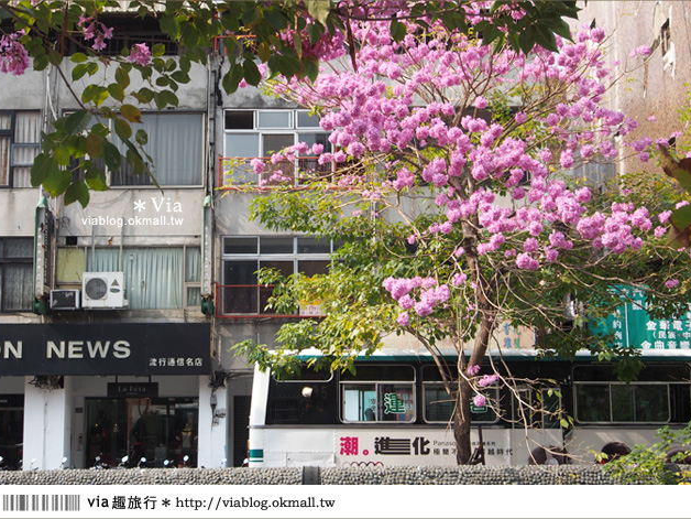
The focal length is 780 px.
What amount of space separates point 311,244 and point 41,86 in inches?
251

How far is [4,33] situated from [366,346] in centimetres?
568

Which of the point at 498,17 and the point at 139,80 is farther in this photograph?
the point at 139,80

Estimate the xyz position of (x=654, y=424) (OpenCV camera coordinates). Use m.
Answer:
(4.56, 2.44, 11.47)

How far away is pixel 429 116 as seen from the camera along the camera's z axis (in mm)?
9069

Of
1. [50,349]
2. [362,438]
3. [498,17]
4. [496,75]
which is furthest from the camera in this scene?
[50,349]

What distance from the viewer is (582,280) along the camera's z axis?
9.48 m

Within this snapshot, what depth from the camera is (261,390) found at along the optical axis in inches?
459

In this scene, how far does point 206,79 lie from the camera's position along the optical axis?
16.1 m

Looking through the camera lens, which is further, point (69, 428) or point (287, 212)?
point (69, 428)

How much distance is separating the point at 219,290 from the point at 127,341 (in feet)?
6.72

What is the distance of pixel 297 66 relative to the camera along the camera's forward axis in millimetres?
4582

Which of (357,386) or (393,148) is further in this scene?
(357,386)

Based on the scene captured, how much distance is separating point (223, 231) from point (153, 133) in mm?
2530

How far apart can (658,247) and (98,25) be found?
6.19 metres

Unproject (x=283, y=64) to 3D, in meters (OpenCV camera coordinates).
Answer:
(-0.36, -1.14, 4.54)

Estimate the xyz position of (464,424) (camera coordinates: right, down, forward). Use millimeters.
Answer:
(1431, 1978, 9303)

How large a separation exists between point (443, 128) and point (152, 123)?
9175mm

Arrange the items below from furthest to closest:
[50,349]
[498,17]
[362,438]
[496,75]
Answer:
[50,349] → [362,438] → [496,75] → [498,17]

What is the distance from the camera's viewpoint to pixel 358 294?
959 centimetres

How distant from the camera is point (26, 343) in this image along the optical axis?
14985 mm

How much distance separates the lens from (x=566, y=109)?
9.06 m

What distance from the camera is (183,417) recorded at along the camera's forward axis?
15.7 metres
